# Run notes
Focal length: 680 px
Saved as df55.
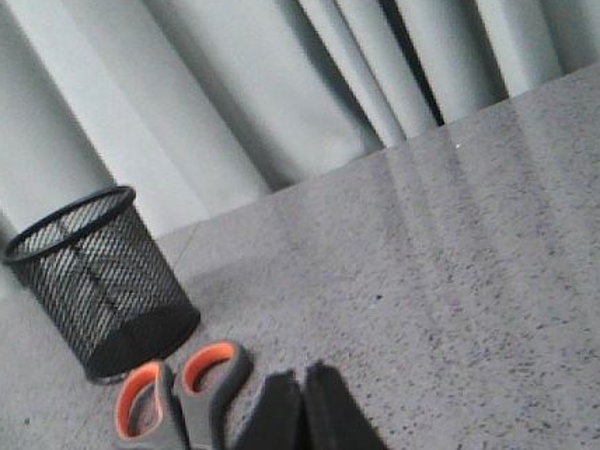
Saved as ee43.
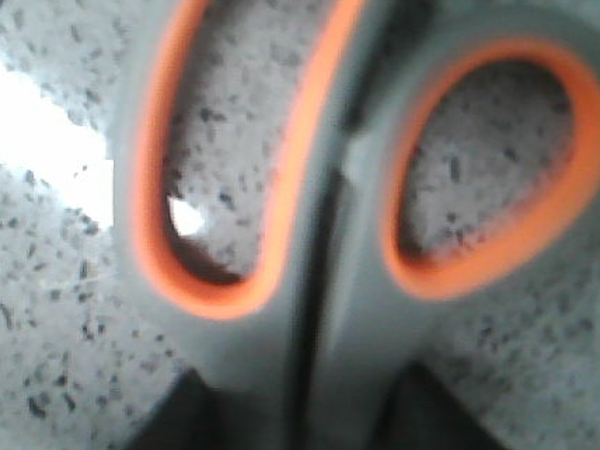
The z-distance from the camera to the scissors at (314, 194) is 103 mm.
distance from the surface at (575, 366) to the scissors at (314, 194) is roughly 59 mm
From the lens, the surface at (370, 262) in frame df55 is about 417 mm away.
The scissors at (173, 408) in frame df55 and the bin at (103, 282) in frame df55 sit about 103 mm from each other.
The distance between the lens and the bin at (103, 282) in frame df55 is 411 mm.
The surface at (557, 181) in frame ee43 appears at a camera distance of 112 mm.
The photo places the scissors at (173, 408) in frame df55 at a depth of 344 mm.
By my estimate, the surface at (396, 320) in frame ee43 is 109 mm from the camera.
